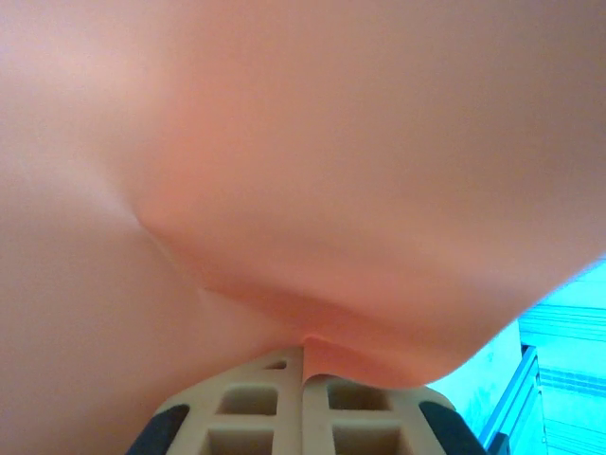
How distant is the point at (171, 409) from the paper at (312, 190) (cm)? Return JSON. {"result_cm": 5.0}
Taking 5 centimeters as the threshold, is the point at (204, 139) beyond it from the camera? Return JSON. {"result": true}
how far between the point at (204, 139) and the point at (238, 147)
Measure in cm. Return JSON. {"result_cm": 0.8}
